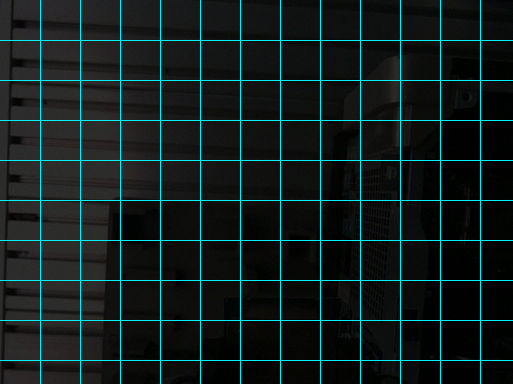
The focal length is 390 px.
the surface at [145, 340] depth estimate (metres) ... 0.393
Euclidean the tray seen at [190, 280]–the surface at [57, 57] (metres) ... 0.267
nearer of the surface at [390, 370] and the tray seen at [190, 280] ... surface at [390, 370]
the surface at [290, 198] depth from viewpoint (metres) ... 0.405
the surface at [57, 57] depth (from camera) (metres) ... 0.399
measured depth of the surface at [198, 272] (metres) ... 0.396
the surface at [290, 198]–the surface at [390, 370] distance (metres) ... 0.202
